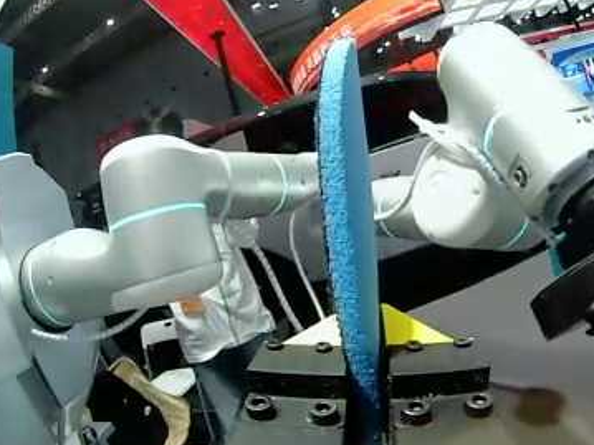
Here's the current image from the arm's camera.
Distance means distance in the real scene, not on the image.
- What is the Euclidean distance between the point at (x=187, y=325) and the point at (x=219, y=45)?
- 6192 millimeters
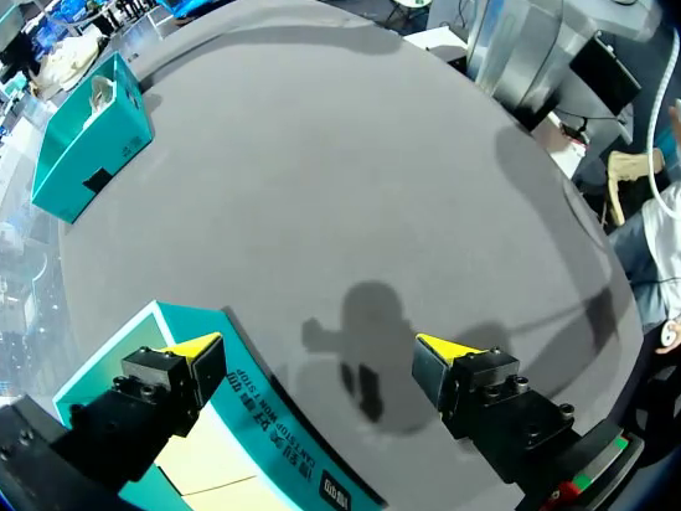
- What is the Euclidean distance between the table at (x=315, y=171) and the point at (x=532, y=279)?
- 363 millimeters
